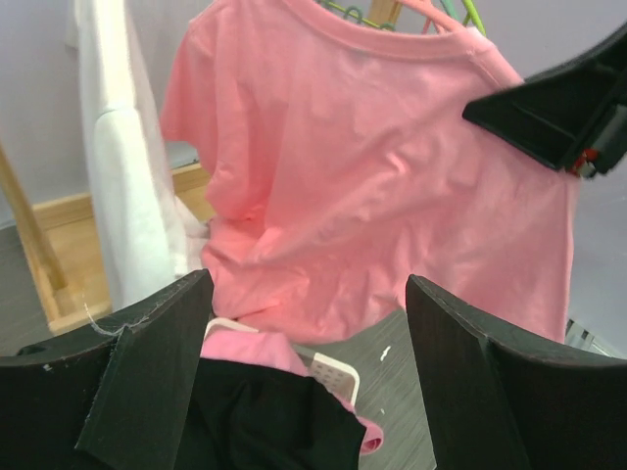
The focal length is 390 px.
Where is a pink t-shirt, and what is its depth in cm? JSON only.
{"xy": [354, 183], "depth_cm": 37.8}
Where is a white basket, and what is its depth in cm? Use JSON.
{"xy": [340, 377], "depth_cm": 49.6}
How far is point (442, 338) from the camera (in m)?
0.108
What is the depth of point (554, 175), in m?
0.272
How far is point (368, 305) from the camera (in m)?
0.416
